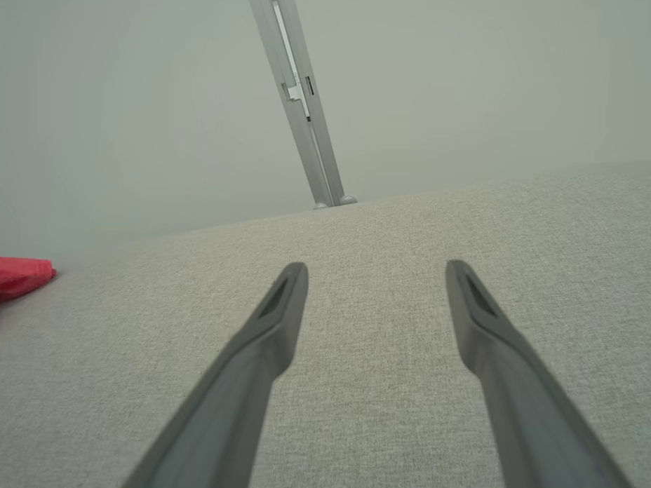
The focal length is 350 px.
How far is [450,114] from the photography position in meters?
0.69

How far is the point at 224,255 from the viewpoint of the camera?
0.42 m

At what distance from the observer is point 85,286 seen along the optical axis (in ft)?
1.49

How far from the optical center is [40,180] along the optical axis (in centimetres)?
90.1

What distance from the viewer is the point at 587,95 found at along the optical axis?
2.039 feet

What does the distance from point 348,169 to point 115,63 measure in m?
0.51

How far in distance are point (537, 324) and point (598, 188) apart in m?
0.23

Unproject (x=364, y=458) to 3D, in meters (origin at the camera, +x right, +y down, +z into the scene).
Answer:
(0.021, 0.117, 0.186)

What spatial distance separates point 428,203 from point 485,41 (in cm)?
41.7

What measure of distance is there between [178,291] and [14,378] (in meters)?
0.15

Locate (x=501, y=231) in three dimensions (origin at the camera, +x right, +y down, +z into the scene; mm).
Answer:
(170, -12, 318)

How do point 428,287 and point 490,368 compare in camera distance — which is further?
point 428,287

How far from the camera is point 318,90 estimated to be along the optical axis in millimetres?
705

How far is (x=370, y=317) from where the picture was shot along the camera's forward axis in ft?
0.88

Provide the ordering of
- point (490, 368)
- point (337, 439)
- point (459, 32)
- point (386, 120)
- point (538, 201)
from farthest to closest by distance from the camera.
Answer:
point (386, 120)
point (459, 32)
point (538, 201)
point (337, 439)
point (490, 368)

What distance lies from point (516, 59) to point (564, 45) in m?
0.09

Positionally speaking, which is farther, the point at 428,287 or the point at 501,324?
the point at 428,287

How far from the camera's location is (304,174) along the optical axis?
31.46 inches

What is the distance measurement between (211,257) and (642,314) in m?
0.41

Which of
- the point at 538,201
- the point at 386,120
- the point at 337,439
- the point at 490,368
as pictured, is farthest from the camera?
the point at 386,120

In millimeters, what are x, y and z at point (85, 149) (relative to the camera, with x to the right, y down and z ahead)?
(-545, -216, 840)

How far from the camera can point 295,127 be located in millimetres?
746
